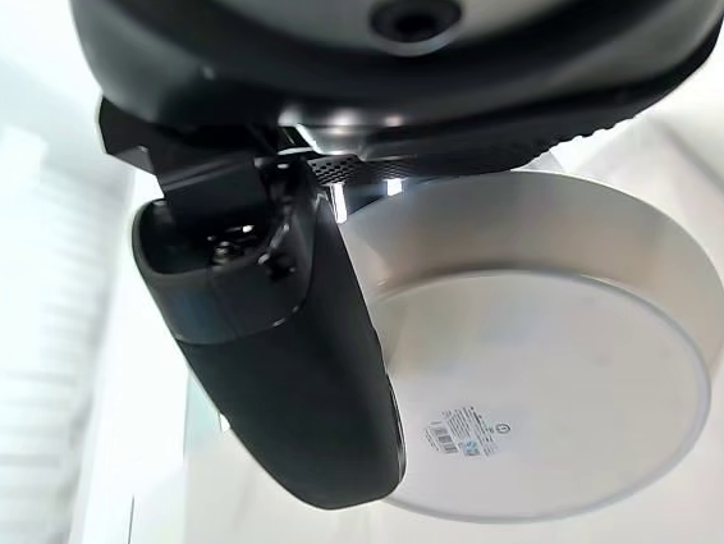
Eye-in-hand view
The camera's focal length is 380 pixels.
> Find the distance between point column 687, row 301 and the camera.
About 11.7 centimetres from the camera.
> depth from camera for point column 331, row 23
Its depth is about 4.4 centimetres.
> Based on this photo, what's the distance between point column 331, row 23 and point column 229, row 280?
About 3.4 centimetres.
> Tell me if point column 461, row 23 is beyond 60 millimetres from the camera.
no
